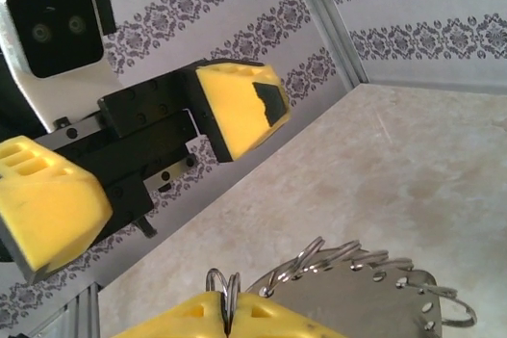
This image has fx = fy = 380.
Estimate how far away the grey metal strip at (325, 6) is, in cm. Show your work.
Actual span ≈ 4.9 cm
Edge pixels: (311, 13), (334, 3)
Apparent span = √((334 − 311)² + (13 − 3)²) = 25 px
Depth = focal length × actual span ÷ apparent span = 380 × 4.9 ÷ 25 = 74.5 cm
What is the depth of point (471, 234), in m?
0.398
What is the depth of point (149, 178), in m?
0.227
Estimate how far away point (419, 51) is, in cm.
66.9
